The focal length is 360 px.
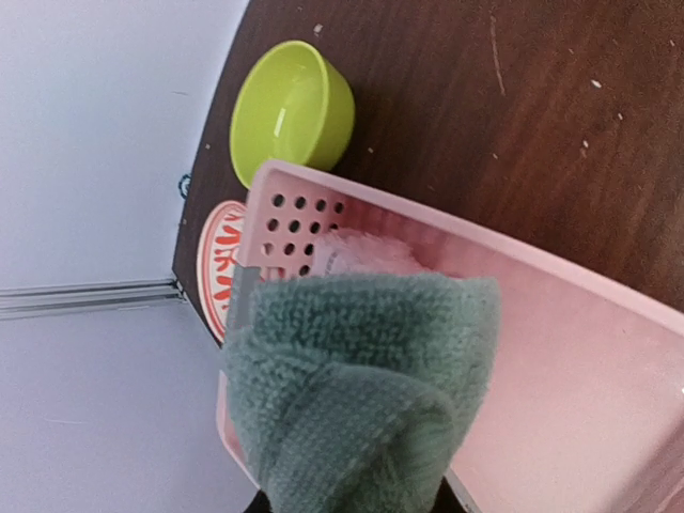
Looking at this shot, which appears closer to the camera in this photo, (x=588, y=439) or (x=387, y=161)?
(x=588, y=439)

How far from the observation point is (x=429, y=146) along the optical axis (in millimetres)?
211

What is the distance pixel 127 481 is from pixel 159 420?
0.095m

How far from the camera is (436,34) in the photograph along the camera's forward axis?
0.653 feet

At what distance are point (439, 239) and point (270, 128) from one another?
16.8cm

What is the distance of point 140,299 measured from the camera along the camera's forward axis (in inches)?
20.52

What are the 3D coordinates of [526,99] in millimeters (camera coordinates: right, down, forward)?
(96, -92, 167)

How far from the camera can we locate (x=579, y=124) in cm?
14.9

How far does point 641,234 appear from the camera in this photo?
13.3cm

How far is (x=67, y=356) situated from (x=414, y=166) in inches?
18.88

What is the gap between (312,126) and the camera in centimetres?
26.3

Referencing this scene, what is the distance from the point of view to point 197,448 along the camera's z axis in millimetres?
355

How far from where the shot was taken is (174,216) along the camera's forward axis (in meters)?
0.505

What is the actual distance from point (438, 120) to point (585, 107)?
89 millimetres

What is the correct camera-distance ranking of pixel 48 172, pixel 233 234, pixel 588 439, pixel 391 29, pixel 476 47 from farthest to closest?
pixel 48 172 > pixel 233 234 > pixel 391 29 > pixel 476 47 > pixel 588 439

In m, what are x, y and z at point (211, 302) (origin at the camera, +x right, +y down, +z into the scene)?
(-0.124, 0.032, 0.300)

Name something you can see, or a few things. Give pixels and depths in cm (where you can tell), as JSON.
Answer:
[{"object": "pink basket", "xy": [556, 273]}, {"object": "rolled mint green towel", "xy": [358, 390]}, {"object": "rolled pink towel", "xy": [369, 255], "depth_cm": 18.6}]

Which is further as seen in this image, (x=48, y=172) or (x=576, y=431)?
(x=48, y=172)
